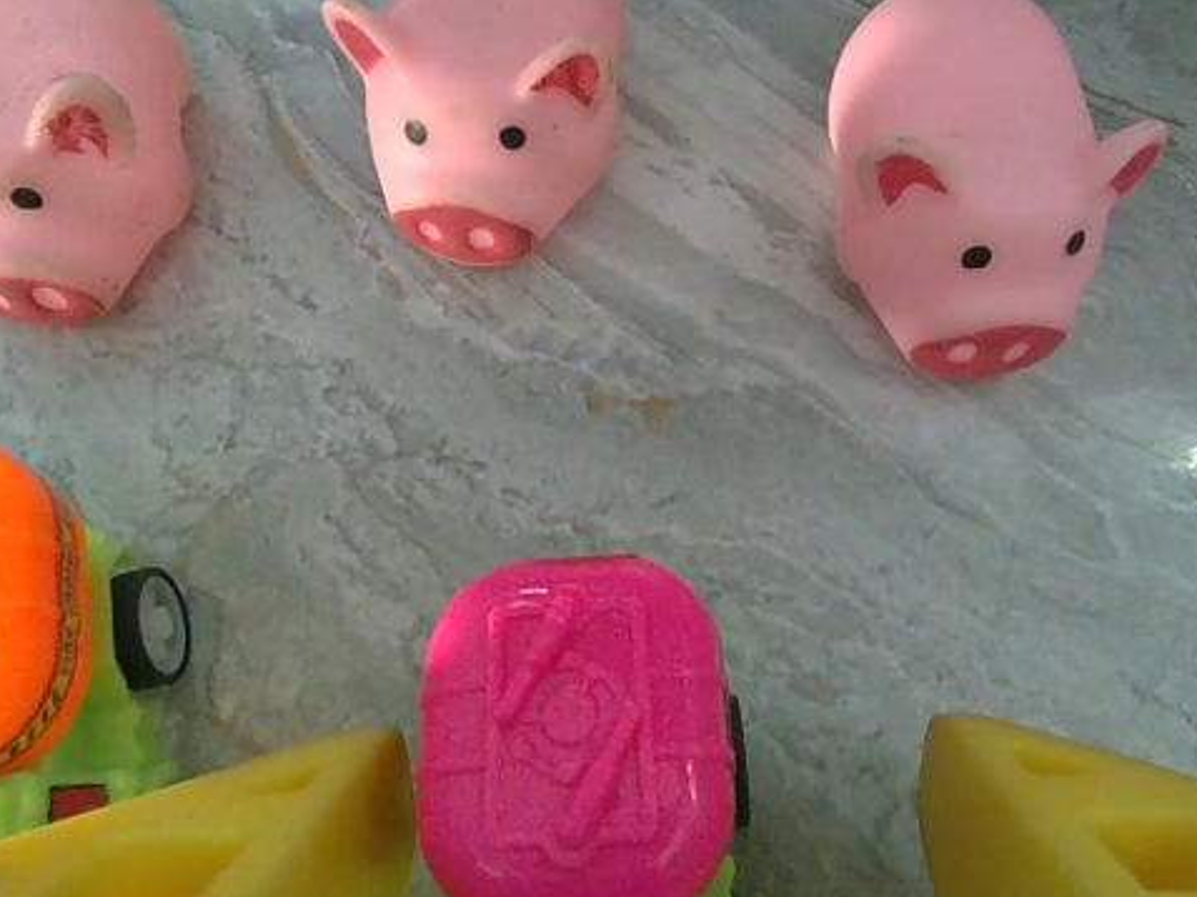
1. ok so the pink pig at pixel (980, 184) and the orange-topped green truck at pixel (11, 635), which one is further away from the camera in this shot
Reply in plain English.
The pink pig lies farther out.
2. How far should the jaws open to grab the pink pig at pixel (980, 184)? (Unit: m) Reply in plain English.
Just about 0.040 m.
